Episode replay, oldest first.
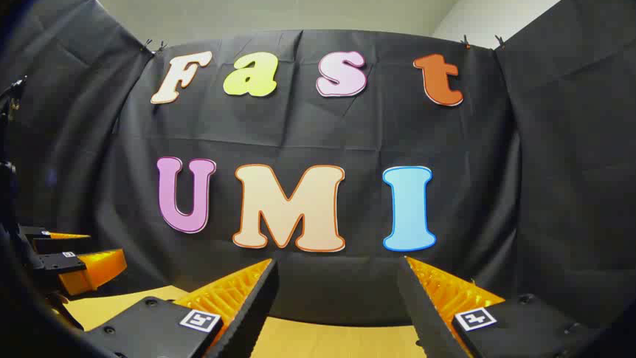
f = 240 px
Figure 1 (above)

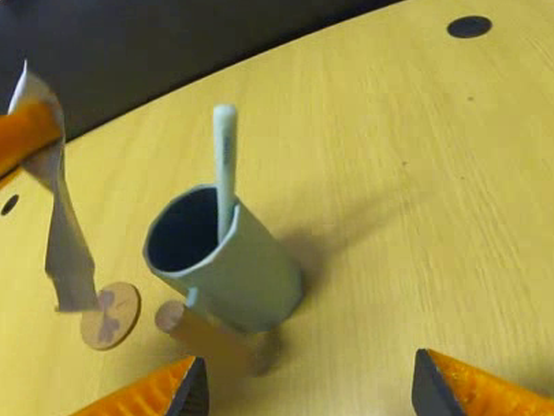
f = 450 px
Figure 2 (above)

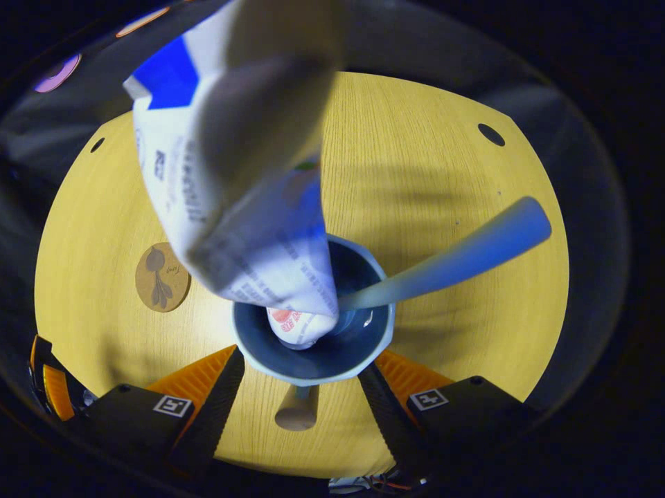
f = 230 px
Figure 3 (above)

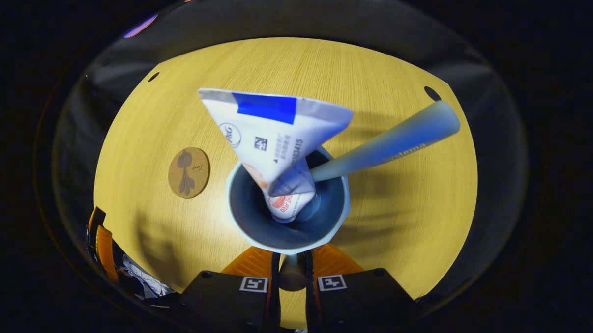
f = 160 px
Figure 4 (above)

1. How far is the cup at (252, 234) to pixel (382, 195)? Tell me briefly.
That's roughly 16.5 cm.
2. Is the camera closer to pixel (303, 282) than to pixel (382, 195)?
yes
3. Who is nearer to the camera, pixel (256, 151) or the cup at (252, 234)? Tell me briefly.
Pixel (256, 151) is nearer.
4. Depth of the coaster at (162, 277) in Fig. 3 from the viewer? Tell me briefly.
Close to 17.8 cm.
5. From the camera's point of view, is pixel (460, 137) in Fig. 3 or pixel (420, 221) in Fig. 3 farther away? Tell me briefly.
Probably pixel (460, 137) in Fig. 3.
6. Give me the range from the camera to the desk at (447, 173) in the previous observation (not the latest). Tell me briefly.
The depth is 22.2 cm.
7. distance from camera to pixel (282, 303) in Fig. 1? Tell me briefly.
Maybe 69.9 cm.
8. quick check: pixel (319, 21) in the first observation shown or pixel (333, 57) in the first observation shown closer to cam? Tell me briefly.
It looks like pixel (333, 57) in the first observation shown is nearer.
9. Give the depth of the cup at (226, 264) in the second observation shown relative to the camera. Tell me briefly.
Close to 25.4 cm.
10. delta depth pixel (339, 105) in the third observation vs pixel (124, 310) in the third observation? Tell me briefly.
8.2 cm more distance.
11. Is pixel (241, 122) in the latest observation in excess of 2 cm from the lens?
yes
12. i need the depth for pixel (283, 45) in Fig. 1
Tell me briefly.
Its depth is about 99.9 cm.
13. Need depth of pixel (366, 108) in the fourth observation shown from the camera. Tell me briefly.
It's roughly 21.2 cm from the lens.
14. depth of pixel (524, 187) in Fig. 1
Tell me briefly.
Around 65.6 cm.
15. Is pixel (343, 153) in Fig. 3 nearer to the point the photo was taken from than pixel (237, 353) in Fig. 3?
no
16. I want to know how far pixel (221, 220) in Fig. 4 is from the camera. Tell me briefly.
About 17.4 cm from the camera.
